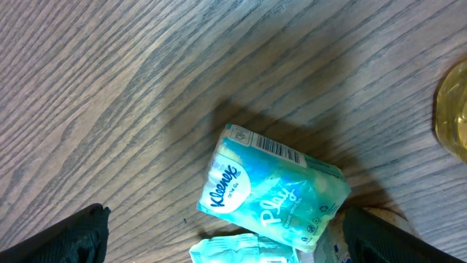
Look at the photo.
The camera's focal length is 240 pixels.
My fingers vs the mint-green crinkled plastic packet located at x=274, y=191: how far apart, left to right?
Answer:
It comes to 23 mm to the right.
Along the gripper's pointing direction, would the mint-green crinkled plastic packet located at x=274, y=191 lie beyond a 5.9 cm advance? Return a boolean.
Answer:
False
